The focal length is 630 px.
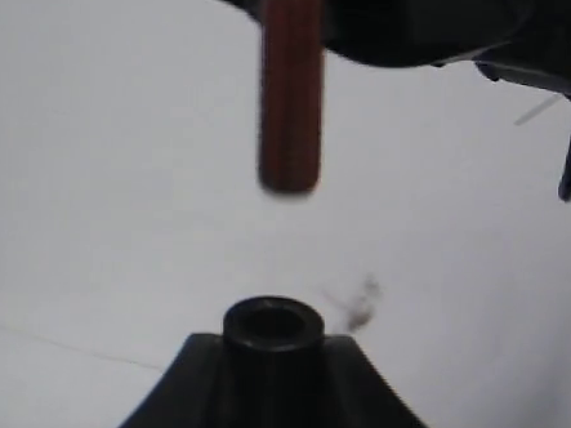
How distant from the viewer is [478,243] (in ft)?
2.153

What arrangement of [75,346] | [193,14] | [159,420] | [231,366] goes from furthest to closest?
1. [75,346]
2. [193,14]
3. [231,366]
4. [159,420]

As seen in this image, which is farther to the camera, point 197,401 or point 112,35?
point 112,35

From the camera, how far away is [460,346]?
0.696 meters

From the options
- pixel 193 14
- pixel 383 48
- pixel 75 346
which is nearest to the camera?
pixel 383 48

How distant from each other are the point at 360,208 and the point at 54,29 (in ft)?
1.251

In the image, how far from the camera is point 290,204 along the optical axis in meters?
0.685

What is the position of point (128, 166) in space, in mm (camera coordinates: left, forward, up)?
(178, 713, 53)

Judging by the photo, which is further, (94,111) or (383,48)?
(94,111)

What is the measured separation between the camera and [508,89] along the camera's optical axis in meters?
0.602

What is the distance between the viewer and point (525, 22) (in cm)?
12.0

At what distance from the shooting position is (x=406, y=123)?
630 mm

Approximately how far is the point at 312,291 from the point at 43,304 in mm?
344

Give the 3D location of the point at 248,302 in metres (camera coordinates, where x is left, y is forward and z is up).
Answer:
(0.007, 0.112, -0.016)

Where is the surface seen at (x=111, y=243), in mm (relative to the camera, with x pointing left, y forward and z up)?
(206, 747, -34)

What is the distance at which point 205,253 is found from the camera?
0.726 metres

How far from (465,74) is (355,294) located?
25.7 centimetres

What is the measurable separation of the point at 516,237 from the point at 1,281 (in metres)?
0.606

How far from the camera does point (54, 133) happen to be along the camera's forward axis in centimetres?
71.9

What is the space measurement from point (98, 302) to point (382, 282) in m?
0.344

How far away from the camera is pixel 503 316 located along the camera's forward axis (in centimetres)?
67.6

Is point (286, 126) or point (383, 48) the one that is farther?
point (383, 48)

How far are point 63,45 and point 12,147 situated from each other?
0.142 metres
